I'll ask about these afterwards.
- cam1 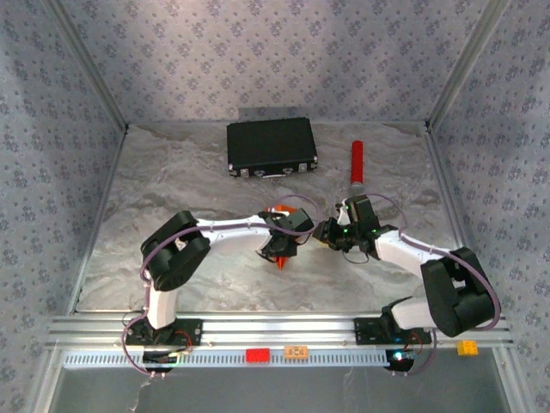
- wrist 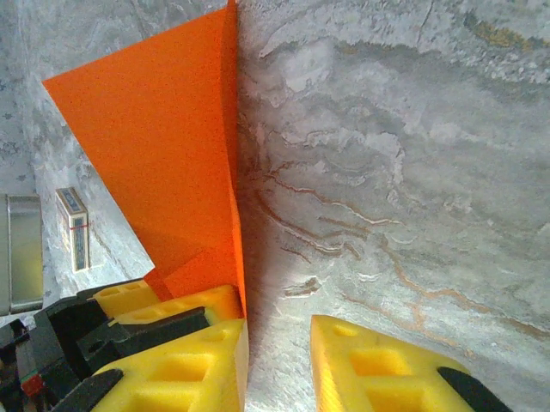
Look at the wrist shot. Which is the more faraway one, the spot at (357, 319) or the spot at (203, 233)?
the spot at (203, 233)
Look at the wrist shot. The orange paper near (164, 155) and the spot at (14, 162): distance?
roughly 62.6 cm
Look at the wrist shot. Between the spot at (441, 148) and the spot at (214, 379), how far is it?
roughly 8.5 cm
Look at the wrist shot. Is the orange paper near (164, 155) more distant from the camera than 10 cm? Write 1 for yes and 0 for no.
1
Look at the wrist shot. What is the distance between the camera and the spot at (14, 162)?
roughly 61.7 cm
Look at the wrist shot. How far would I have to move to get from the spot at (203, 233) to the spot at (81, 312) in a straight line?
roughly 7.0 cm
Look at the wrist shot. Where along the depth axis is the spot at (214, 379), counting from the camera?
roughly 6.1 cm
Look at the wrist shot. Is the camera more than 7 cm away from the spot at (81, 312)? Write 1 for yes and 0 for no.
1
